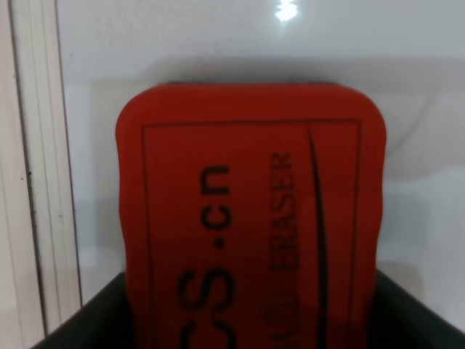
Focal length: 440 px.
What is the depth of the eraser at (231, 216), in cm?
8.8
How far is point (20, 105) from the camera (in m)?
0.105
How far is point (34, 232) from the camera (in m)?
0.113
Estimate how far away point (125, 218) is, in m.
0.087
